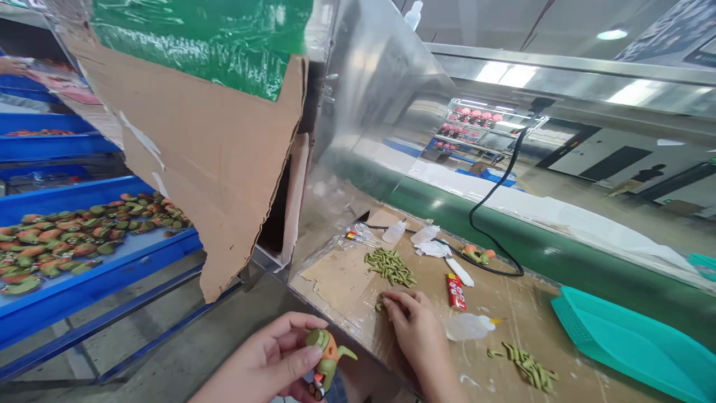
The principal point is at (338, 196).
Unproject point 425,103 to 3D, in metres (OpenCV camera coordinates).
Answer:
(0.261, -0.372, 0.526)

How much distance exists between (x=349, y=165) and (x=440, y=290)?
0.48 meters

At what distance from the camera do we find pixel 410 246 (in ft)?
1.50

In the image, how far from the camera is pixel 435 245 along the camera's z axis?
449 mm

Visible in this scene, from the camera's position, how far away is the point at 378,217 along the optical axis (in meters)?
0.53

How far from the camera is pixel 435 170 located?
104.5 centimetres

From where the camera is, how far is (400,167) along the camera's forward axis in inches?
39.17

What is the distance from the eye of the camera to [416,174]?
3.155 feet

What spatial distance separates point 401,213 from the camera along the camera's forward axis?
57.1cm

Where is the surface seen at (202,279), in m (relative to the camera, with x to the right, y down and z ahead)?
(-0.586, 0.474, 0.753)

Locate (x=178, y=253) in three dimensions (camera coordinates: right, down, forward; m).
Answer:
(-0.427, 0.200, 0.466)

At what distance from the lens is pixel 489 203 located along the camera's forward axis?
0.85 m

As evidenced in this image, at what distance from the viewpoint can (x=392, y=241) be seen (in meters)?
0.44
